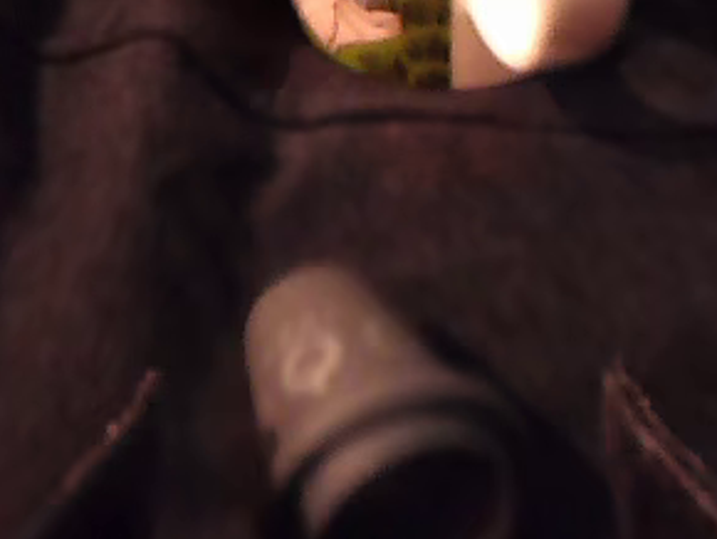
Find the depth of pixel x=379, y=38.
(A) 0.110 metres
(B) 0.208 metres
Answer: B
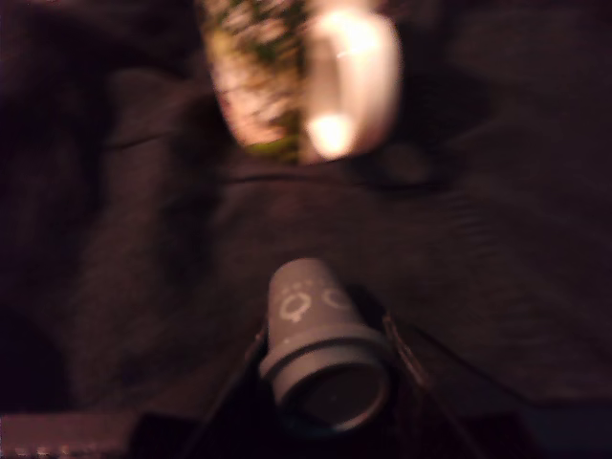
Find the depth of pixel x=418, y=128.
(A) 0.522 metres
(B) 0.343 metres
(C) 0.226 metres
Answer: C
